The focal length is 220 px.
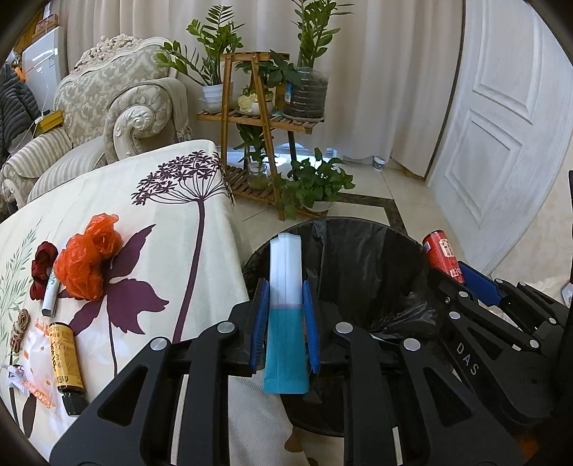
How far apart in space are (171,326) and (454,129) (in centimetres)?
168.7

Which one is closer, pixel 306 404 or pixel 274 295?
pixel 274 295

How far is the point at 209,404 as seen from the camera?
0.134 feet

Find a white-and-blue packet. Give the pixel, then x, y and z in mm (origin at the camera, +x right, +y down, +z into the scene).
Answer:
(285, 305), at (-1, 38, 109)

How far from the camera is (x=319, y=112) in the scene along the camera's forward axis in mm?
781

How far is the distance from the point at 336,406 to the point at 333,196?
82.9cm

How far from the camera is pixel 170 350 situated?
61 millimetres

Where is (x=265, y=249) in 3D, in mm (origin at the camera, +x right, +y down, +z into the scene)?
(-26, 22, 268)

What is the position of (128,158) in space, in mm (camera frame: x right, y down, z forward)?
(-266, -122, 287)

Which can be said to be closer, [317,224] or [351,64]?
[317,224]

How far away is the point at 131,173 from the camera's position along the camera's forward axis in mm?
255

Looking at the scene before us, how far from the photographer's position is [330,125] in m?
1.384

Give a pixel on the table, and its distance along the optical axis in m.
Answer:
(172, 229), 0.177 m

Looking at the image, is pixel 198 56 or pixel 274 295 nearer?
pixel 274 295

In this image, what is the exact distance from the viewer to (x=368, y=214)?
1177mm

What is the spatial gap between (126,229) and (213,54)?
99.3 cm

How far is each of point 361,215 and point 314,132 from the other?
689 mm

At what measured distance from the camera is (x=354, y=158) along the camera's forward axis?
151.9 cm

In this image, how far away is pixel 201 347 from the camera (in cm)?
6.3
